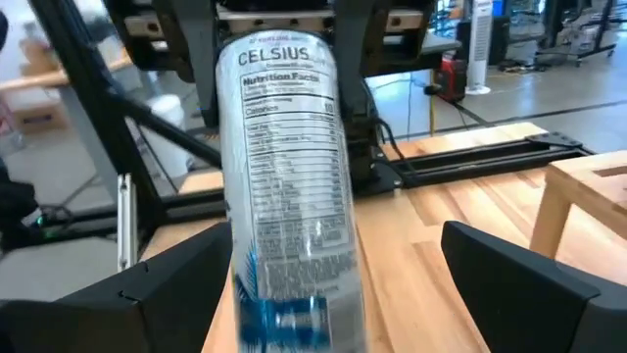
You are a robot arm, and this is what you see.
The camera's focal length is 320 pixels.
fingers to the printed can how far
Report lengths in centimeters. Around 3.0 cm
